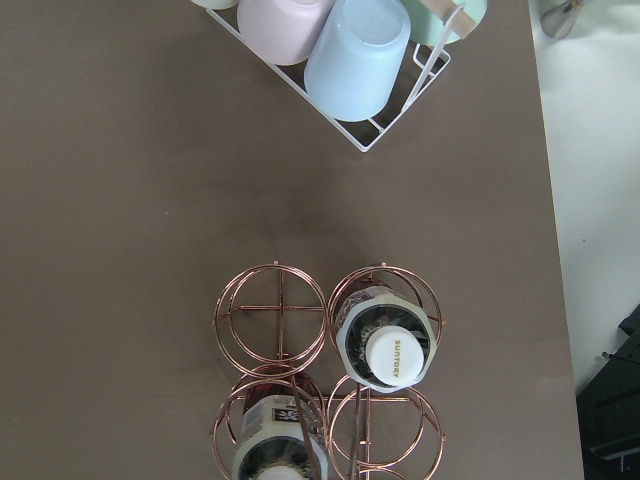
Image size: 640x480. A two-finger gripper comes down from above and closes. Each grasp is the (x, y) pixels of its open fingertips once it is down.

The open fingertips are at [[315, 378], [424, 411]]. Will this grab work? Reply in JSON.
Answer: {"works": false, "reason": "slips"}

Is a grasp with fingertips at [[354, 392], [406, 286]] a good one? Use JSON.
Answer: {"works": true}

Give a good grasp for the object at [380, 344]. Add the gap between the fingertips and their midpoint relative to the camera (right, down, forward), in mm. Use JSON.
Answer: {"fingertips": [[340, 386], [429, 297]], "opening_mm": 90, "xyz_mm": [46, 71, 334]}

